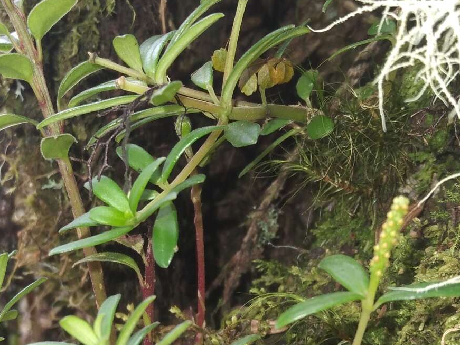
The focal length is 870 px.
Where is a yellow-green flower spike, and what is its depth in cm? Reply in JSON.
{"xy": [388, 236], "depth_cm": 22.2}
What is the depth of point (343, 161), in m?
0.324
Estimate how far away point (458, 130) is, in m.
0.303
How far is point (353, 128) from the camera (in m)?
0.317
